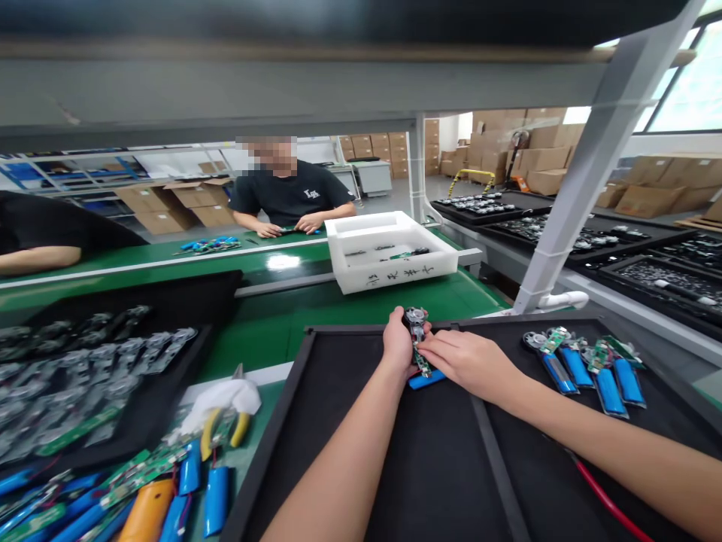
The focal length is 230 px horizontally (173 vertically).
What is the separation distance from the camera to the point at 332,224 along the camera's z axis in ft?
3.05

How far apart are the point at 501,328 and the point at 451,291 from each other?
0.746ft

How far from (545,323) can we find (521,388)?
0.23 metres

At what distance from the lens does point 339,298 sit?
0.67 m

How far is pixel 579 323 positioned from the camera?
0.36m

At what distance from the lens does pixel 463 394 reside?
298mm

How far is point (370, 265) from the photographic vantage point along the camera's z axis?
59.2 cm

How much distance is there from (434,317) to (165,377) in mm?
524

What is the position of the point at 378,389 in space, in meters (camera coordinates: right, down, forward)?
(0.023, 0.198, 0.296)

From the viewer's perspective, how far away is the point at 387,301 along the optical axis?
63.0cm

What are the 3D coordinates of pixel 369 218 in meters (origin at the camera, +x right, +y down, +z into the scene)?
(0.042, -0.289, 0.987)

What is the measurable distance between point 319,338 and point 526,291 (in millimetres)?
412

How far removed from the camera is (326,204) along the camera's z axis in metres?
1.23

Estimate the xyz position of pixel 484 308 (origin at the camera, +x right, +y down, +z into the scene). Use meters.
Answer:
(0.299, 0.123, 0.522)

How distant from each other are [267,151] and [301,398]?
1183 mm

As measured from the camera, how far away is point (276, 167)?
3.635 feet

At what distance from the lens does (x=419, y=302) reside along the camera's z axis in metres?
0.61
